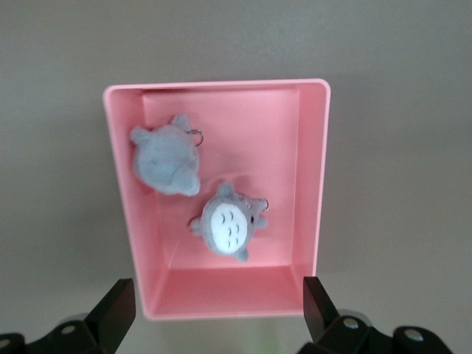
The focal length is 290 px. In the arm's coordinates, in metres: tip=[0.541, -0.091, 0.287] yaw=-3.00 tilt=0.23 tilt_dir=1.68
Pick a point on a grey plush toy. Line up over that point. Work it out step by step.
Grey plush toy: pixel (228, 223)
Where the gripper would land: (229, 155)
Gap right in the picture ≈ -0.001 m
Gap up in the picture ≈ -0.077 m
Picture right, in the arm's axes = (cos(yaw), sin(yaw)) = (cos(-3.00), sin(-3.00)) = (-0.990, -0.141)
Picture up, in the arm's axes = (-sin(yaw), cos(yaw)) = (0.141, -0.990)
Move = gap right · picture right + gap up · picture up = -0.001 · (-0.990, -0.141) + (-0.077) · (0.141, -0.990) = (-0.010, 0.076) m
New position = tip + move = (0.541, -0.091) + (-0.010, 0.076) = (0.531, -0.015) m
Length of the move = √((-0.010)² + 0.076²) = 0.077 m
Lined up before moving (within 0.02 m)? 0.077 ≥ 0.02, so no
